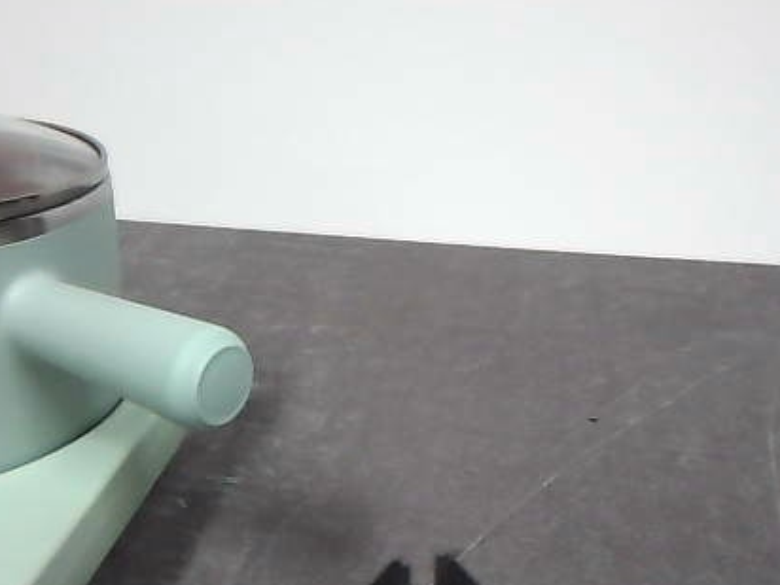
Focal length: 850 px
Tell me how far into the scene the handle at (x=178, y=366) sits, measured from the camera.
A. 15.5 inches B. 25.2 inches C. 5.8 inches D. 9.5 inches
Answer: D. 9.5 inches
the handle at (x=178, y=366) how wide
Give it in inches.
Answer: 1.1 inches.
